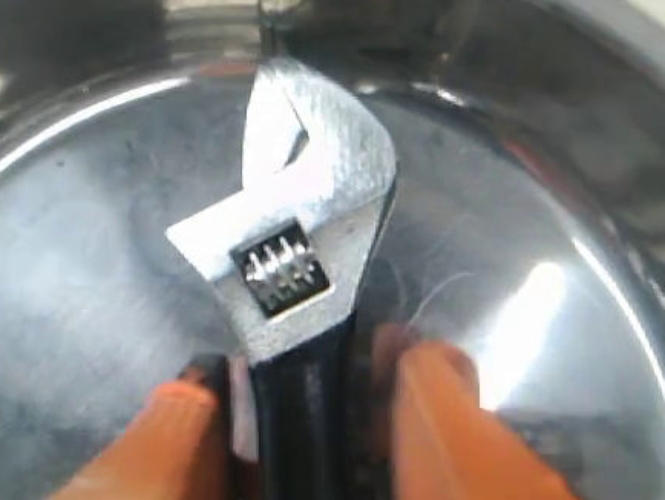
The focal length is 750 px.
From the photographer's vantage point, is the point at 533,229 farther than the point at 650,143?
Yes

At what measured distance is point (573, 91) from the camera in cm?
14.6

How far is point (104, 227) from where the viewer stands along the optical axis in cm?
17.2

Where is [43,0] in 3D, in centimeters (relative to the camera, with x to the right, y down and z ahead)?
(-5.6, -4.8, 14.4)

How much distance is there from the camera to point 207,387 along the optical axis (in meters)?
0.111

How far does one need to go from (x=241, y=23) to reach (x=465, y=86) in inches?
1.94

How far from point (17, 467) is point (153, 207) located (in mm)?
64

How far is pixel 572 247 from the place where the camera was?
0.550ft

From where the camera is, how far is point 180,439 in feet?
0.312

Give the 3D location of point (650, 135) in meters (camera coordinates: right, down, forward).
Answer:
(0.059, -0.021, 0.142)

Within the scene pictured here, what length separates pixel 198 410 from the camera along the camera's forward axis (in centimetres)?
10.3

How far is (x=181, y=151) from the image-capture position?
172mm

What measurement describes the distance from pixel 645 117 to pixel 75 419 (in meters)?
0.134

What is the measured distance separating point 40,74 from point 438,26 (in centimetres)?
8.4

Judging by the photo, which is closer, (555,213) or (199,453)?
(199,453)

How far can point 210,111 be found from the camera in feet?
0.561

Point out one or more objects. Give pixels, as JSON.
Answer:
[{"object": "wrench", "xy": [299, 223]}]

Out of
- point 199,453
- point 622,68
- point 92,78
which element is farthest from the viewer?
point 92,78
